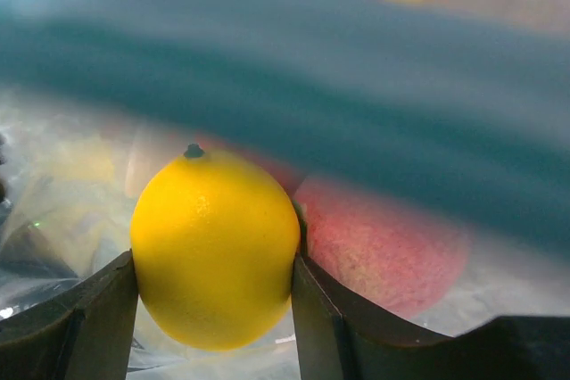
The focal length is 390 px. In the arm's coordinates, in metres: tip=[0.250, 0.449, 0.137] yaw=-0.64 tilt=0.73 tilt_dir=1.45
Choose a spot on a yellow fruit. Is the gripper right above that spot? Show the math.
Yellow fruit: pixel (215, 232)
Spot straight below the gripper: (219, 260)
Error right in the picture ≈ 0.009 m
Error up in the picture ≈ 0.018 m
Picture right, in the arm's axes = (cos(yaw), sin(yaw)) = (cos(-0.64), sin(-0.64)) = (0.802, -0.597)
Picture up, in the arm's axes = (-sin(yaw), cos(yaw)) = (0.597, 0.802)
Move = error right · picture right + error up · picture up = 0.009 · (0.802, -0.597) + 0.018 · (0.597, 0.802) = (0.018, 0.009) m
New position = tip + move = (0.250, 0.449) + (0.018, 0.009) = (0.268, 0.458) m
Distance to move = √(0.018² + 0.009²) = 0.02012 m
Lined up (within 0.02 m)? 0.02012 ≥ 0.02, so no
